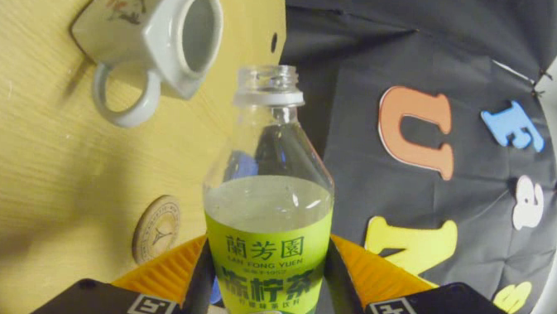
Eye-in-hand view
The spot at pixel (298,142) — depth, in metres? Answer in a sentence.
The z-distance from the camera to the spot at pixel (298,142) is 0.109 metres.
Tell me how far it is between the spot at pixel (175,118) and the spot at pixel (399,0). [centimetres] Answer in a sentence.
The straight-line distance between the spot at pixel (175,118) and the spot at pixel (399,0) is 97.1 centimetres.
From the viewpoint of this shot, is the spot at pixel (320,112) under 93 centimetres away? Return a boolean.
true
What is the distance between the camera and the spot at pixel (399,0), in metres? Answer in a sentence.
Relative to the camera, the spot at pixel (399,0) sits at a depth of 0.761 metres.
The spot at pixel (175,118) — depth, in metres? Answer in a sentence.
In camera coordinates, the spot at pixel (175,118) has a depth of 0.274 metres.
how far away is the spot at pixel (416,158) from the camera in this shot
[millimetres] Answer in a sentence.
From the viewpoint of this photo, the spot at pixel (416,158) is 722 millimetres away.
